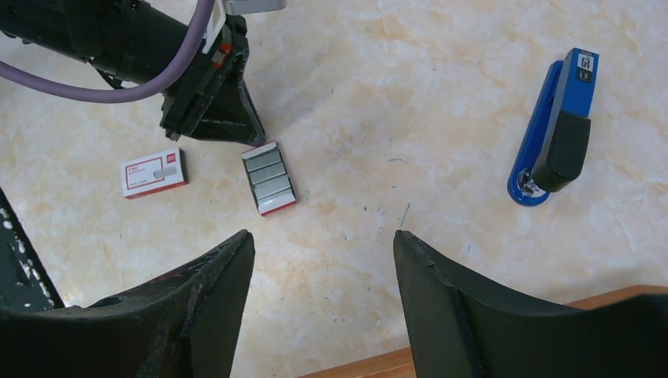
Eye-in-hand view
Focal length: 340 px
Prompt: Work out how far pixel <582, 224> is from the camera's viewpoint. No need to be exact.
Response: 312 millimeters

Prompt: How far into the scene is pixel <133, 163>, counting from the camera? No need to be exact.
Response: 364 millimeters

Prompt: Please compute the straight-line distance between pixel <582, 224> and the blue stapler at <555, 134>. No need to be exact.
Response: 100 millimeters

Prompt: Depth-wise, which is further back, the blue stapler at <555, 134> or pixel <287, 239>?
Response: Pixel <287, 239>

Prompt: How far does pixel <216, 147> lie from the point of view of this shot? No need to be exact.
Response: 369 millimeters

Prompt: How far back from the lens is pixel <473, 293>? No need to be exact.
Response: 79 millimeters

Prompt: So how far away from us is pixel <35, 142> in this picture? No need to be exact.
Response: 397 millimeters

